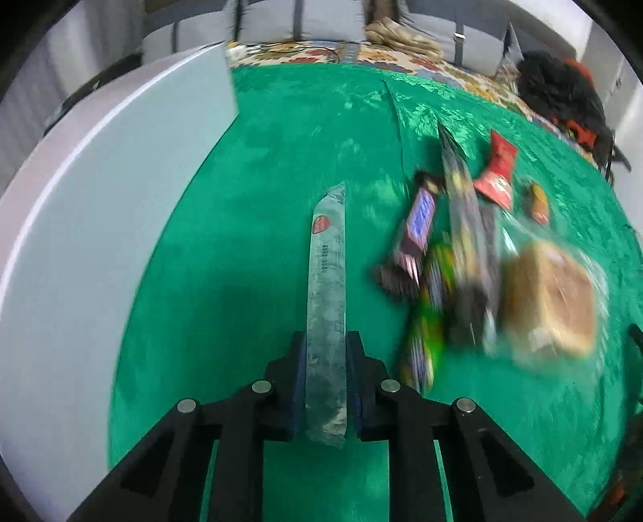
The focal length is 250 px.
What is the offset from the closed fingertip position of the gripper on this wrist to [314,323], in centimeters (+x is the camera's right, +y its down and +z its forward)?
(-0.5, -1.1, -1.0)

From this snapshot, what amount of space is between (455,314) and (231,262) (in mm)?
139

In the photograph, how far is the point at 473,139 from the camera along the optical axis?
0.24 meters

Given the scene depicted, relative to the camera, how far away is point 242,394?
0.07m

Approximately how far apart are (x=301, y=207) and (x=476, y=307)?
133 mm

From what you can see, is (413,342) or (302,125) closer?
(413,342)

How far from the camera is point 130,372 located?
0.12 m

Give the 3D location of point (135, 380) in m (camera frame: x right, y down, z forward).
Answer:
(-0.124, 0.068, 0.116)

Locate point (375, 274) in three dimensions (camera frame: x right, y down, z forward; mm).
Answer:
(31, -1, 150)

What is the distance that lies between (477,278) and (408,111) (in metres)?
0.25

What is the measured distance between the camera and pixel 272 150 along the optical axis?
0.674ft

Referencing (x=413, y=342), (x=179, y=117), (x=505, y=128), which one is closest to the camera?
(x=413, y=342)

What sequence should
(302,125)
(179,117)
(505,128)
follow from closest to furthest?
(179,117) < (302,125) < (505,128)

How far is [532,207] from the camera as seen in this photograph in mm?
175

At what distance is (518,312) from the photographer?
0.11m

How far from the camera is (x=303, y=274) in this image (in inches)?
5.99

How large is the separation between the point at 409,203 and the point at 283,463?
0.643ft

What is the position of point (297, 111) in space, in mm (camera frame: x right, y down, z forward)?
(-32, -191, 240)

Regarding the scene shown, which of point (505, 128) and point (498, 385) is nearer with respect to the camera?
point (498, 385)

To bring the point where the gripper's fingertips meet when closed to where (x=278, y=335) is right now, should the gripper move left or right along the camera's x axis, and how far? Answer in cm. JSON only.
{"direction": "left", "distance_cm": 2.6}

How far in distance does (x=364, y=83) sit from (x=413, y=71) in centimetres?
47.5

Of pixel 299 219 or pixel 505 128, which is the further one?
pixel 505 128

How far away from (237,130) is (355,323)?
0.763 feet

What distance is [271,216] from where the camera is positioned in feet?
0.56

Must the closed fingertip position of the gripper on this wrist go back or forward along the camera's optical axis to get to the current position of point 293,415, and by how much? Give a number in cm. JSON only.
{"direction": "back", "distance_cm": 6.4}

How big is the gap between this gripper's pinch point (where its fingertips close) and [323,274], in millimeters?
35

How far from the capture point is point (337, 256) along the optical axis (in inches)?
5.37
